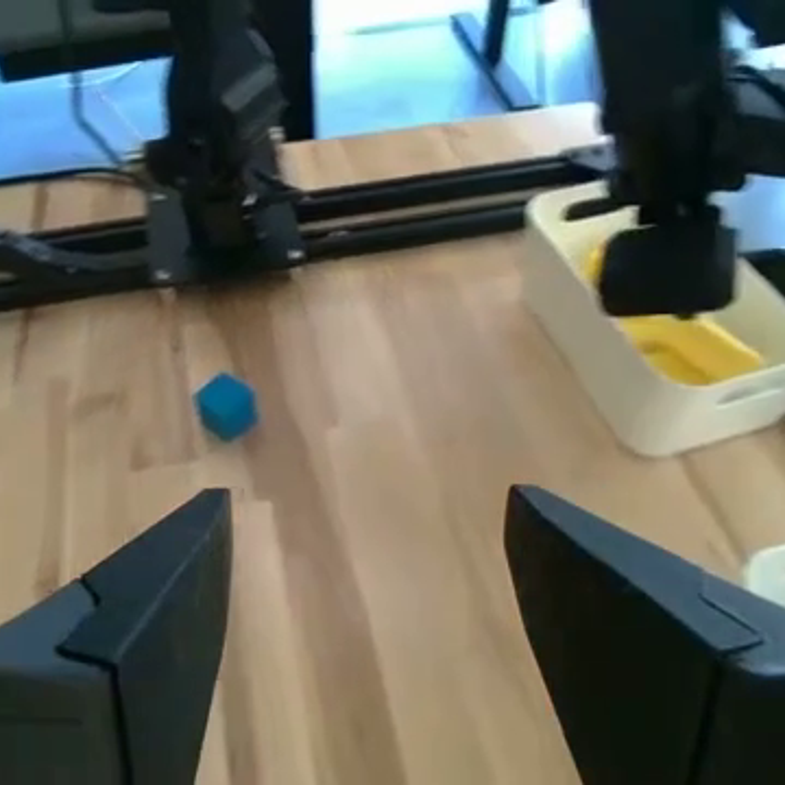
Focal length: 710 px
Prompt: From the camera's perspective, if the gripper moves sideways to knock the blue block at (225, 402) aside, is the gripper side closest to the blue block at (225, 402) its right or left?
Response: left

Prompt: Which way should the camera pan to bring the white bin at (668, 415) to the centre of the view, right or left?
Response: right

